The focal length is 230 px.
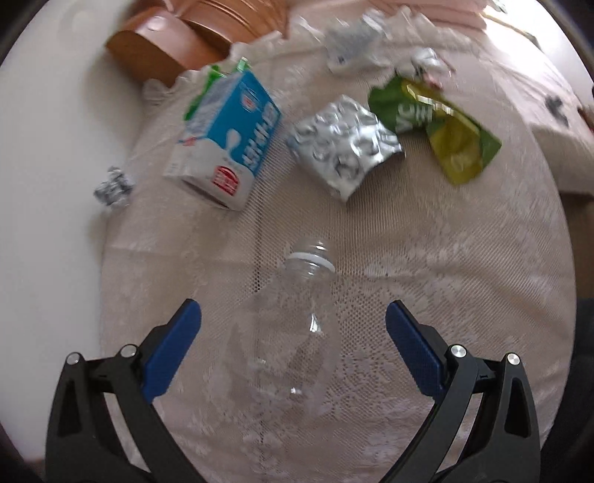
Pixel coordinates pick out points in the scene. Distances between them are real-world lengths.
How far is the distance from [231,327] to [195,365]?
0.186ft

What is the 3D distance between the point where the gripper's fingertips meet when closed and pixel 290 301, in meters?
0.030

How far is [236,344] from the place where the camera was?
163mm

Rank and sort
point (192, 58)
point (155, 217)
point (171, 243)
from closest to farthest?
point (171, 243) < point (155, 217) < point (192, 58)

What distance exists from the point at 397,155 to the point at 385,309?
0.392ft

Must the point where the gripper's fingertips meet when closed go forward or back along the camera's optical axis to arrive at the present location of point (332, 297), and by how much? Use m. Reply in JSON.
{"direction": "forward", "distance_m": 0.021}

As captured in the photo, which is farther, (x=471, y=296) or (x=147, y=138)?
(x=147, y=138)

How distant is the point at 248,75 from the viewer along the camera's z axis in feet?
0.479

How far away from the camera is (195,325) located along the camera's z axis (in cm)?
10.3

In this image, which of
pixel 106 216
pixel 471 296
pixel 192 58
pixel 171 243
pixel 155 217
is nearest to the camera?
pixel 471 296

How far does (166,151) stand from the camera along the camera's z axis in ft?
0.863

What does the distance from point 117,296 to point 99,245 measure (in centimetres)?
10.9

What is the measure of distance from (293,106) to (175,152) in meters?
0.129

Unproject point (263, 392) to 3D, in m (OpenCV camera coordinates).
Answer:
(-0.023, 0.115, 0.146)

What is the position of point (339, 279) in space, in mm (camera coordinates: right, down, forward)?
(32, 26, 153)

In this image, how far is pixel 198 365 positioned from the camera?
6.66 inches

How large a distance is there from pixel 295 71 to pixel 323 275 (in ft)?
0.796

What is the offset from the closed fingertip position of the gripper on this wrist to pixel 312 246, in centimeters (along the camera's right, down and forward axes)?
(1.4, -3.1, 3.2)

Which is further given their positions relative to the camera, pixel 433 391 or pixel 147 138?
pixel 147 138

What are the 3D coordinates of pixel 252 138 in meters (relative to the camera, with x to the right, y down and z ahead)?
(-0.033, -0.084, 0.170)

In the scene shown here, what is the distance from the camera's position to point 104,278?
25.4 cm

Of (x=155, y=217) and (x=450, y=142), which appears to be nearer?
(x=450, y=142)

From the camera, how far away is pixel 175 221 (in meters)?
0.217

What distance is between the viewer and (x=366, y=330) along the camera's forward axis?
0.454 ft

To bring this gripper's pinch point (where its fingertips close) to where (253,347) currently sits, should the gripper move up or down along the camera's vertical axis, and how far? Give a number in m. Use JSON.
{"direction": "down", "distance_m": 0.045}

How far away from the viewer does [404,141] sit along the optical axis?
0.530ft

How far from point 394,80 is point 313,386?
0.816 feet
